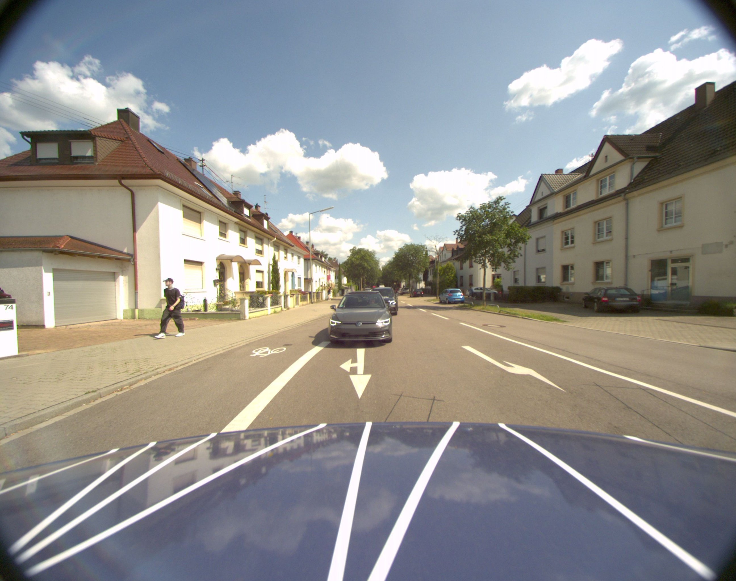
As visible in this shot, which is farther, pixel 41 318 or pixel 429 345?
pixel 41 318

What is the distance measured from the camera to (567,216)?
2123cm

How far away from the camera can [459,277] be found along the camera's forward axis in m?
48.7

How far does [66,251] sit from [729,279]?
90.6ft

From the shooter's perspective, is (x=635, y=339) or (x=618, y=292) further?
(x=618, y=292)

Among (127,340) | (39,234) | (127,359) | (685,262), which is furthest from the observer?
(685,262)

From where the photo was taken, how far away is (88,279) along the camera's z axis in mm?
10502

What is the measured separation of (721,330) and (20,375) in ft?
64.3

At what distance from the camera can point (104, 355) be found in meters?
6.12

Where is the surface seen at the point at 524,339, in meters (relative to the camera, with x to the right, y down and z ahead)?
(4.90, 1.45, 8.20)

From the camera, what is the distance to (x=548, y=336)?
9001mm

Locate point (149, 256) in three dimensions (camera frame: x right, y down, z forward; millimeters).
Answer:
(-9871, -1680, 11593)

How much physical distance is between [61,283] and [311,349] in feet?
33.5

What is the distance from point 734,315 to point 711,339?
242 inches

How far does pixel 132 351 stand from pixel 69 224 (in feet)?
32.6

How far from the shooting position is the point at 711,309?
12.1 m

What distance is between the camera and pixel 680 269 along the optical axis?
45.1 ft

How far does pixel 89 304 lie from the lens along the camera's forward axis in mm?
10412

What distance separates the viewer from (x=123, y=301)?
11.7 metres

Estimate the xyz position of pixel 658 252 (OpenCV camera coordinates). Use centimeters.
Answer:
(1652, -235, 1480)

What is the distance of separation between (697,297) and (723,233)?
3.17 m

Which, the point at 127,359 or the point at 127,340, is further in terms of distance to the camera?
the point at 127,340

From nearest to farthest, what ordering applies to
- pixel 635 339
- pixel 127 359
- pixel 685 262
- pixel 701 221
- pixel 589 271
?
pixel 127 359
pixel 635 339
pixel 701 221
pixel 685 262
pixel 589 271
